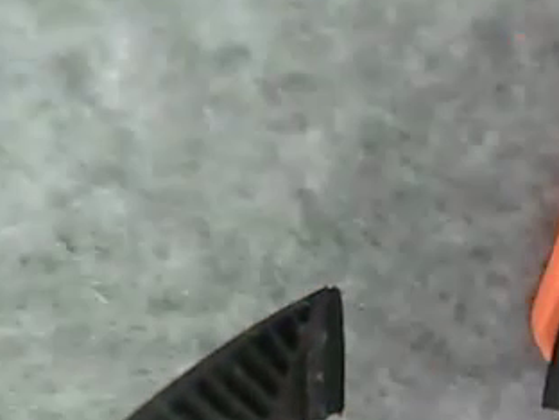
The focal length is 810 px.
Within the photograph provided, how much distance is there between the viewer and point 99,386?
5.36 inches

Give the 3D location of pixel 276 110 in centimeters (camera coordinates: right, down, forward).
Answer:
(0.0, -1.4, 11.7)

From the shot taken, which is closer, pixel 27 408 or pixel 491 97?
pixel 491 97

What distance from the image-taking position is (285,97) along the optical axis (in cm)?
11.6

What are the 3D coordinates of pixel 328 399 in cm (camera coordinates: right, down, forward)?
(0.7, 2.7, 11.7)

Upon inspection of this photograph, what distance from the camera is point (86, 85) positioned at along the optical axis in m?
0.119

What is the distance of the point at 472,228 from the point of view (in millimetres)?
119

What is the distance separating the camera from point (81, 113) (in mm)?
121

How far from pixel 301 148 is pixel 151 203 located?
0.024m

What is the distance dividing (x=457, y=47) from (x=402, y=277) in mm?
36

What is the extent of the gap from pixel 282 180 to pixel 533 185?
3.7 centimetres

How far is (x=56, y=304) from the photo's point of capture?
0.432 ft

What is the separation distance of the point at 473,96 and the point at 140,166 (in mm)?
50

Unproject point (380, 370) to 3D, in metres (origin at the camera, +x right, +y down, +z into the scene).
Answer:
(0.016, 0.026, 0.128)

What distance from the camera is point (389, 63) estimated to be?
0.111 meters

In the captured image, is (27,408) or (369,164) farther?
(27,408)

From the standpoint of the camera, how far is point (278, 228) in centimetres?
12.2

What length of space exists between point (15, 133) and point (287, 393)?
0.054m

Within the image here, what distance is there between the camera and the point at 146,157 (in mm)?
122
